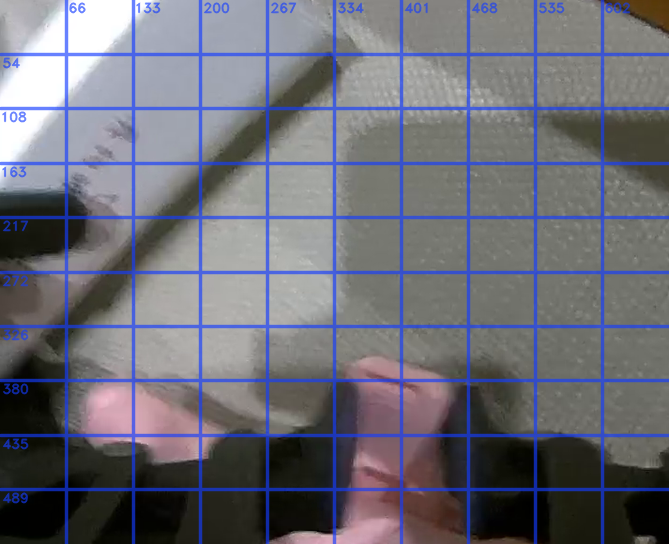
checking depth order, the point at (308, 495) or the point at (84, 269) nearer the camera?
The point at (308, 495), it seems.

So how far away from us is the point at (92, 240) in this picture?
Roughly 181 millimeters from the viewpoint.

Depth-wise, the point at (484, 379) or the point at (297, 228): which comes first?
The point at (484, 379), I think.

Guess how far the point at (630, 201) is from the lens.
About 149 millimeters.

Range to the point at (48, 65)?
150 millimeters.

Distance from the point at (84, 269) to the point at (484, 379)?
Just about 112 millimeters.

